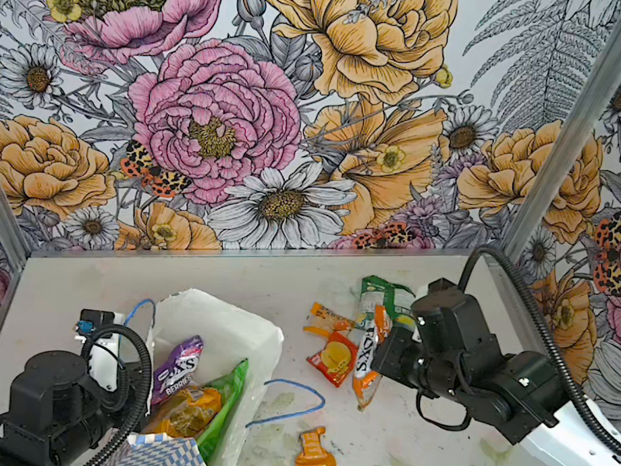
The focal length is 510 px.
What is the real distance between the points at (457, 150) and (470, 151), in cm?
3.0
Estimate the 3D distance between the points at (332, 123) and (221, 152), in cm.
23.1
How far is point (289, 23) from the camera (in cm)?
87.4
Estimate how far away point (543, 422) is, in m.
0.466
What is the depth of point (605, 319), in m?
0.960
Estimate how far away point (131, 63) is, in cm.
92.0
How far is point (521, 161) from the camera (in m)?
1.093
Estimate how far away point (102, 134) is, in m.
1.016
